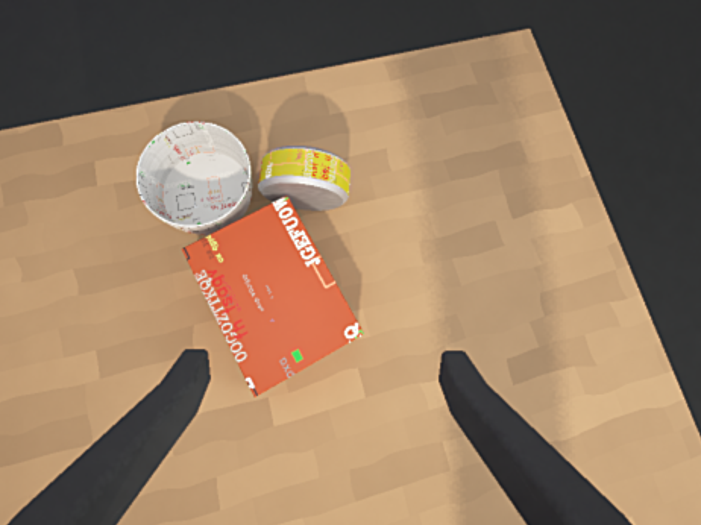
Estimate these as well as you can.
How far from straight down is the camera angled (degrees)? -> Approx. 12 deg
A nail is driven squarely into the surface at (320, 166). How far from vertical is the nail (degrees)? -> Approx. 20 deg
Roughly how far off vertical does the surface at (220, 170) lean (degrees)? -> Approx. 90 deg
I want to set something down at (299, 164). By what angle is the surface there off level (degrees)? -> Approx. 5 deg
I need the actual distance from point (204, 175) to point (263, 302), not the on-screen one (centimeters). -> Approx. 16.1 centimeters
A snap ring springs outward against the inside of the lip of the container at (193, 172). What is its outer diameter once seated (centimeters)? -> Approx. 10.0 centimeters
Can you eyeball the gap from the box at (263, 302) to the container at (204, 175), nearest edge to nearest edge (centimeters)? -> Approx. 0.8 centimeters
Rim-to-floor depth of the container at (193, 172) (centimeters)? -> Approx. 5.3 centimeters
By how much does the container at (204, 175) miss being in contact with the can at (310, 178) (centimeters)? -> Approx. 0.7 centimeters
